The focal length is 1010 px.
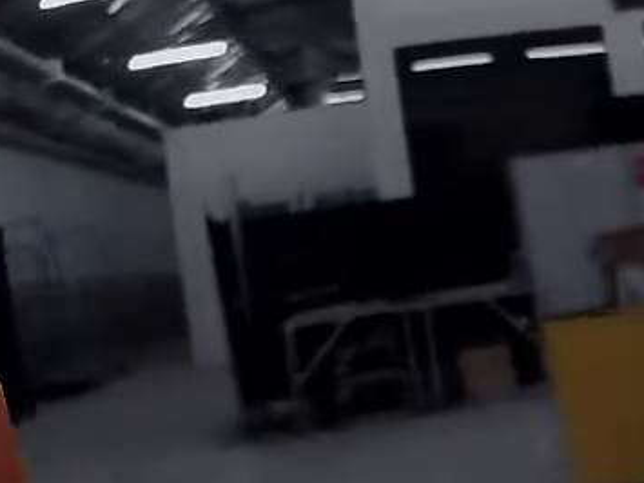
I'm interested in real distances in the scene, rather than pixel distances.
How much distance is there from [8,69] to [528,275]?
419.7 centimetres

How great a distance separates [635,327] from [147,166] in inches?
273.72

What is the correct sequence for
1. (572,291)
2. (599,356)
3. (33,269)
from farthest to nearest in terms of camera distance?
1. (33,269)
2. (572,291)
3. (599,356)

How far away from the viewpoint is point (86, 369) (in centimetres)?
847.2

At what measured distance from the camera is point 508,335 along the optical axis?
6707 mm

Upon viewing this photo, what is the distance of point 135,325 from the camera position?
9191 mm

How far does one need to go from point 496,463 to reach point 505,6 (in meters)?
3.191

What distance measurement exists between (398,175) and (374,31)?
3.342 feet

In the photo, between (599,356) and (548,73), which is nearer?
(599,356)

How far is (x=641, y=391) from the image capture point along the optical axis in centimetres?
387.0

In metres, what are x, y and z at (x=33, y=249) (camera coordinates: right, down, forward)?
(-2.512, 0.069, 8.345)

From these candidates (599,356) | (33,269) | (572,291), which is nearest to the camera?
(599,356)

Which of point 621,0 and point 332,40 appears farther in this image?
point 332,40

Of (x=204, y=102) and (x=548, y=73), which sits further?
(x=204, y=102)

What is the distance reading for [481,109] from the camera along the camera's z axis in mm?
6739

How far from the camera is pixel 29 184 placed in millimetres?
8518

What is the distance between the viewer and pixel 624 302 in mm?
3977

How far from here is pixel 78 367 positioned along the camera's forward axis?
840.8 centimetres

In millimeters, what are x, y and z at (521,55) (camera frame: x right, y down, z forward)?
(1349, -1271, 6649)

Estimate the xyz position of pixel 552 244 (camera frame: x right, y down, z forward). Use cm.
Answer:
(149.9, 1.8, 642.8)

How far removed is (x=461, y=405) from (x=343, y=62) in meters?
3.682

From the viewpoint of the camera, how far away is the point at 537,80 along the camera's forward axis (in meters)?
6.638

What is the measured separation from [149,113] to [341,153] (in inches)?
97.45
